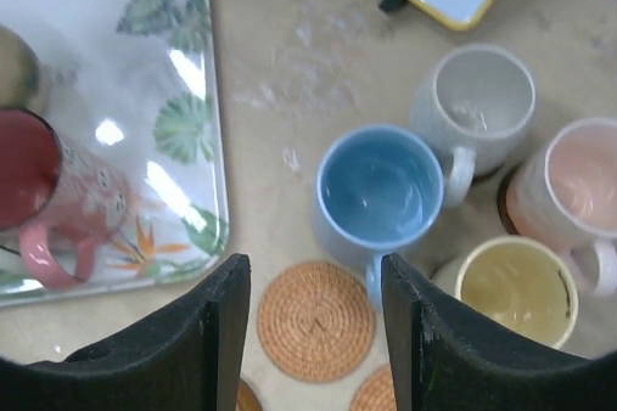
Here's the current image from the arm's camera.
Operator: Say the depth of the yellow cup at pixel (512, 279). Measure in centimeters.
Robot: 38.1 cm
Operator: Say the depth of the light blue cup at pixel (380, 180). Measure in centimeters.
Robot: 42.4 cm
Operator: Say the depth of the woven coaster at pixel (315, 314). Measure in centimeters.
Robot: 40.5 cm
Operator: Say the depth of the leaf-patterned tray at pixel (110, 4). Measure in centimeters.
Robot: 47.2 cm
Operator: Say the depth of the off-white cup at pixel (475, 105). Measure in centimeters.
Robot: 40.8 cm
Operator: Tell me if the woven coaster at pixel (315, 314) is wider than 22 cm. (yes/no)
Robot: No
